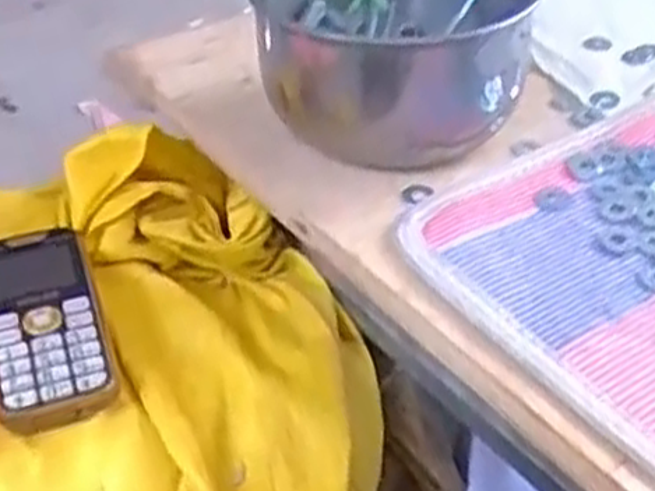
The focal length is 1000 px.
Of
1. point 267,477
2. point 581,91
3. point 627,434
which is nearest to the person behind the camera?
point 627,434

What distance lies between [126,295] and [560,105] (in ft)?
0.959

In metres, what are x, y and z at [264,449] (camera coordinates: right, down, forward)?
(-0.031, 0.103, 0.518)

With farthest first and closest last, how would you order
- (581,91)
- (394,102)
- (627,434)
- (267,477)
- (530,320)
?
(581,91) → (394,102) → (267,477) → (530,320) → (627,434)

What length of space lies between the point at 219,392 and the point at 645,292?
8.78 inches

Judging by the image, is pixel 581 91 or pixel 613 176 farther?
pixel 581 91

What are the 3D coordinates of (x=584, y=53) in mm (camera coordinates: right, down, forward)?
(183, -137, 698)

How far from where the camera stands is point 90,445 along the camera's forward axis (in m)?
0.494

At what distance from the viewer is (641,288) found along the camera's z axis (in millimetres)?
479

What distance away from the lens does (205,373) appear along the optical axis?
53.6 cm

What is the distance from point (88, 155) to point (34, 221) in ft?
0.182

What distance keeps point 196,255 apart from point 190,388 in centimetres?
10.0

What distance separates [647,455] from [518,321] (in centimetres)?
9.0

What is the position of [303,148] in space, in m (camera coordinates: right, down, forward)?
(-0.014, -0.059, 0.606)

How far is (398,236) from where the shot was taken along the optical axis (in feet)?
1.705

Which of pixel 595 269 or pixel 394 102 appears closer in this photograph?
pixel 595 269

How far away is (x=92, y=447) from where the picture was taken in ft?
1.621

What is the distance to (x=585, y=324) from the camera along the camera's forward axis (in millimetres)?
456

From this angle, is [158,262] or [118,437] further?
[158,262]

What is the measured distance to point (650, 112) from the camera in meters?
0.618

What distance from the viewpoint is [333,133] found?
59.2 centimetres

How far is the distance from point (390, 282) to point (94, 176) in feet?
0.720

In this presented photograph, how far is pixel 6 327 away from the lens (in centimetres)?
53.2
